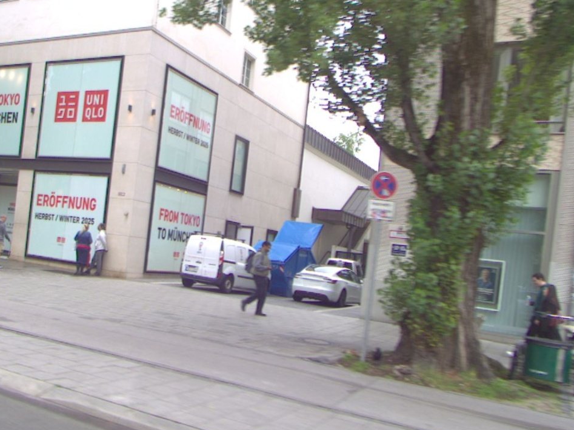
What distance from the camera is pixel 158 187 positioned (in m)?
21.5

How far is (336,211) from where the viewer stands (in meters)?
36.4

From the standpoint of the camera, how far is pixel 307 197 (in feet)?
118

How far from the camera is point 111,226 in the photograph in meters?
20.5

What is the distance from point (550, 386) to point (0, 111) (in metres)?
21.8

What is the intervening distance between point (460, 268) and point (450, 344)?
3.55 ft

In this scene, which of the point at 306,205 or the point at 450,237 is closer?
the point at 450,237

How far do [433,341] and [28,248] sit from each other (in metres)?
17.6

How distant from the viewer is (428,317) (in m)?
9.16

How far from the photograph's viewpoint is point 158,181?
2164 centimetres

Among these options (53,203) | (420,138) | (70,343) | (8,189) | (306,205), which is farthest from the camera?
(306,205)

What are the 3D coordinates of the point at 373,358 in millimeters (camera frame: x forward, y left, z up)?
(9810, -1350, -2225)

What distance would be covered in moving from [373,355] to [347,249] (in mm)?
28212

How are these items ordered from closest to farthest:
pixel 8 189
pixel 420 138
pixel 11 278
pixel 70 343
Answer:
pixel 70 343 → pixel 420 138 → pixel 11 278 → pixel 8 189

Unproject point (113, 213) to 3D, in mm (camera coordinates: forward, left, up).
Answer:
(20533, 6126, 79)

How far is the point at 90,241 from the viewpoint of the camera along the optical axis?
19.5m

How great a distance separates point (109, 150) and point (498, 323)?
13485 millimetres

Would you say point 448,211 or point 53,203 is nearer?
point 448,211

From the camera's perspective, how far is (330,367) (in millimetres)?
8715

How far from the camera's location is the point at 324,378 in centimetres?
785

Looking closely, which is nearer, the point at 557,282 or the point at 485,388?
the point at 485,388

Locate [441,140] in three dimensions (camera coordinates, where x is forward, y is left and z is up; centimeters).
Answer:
(938, -223, 105)

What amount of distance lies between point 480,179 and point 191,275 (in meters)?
12.5
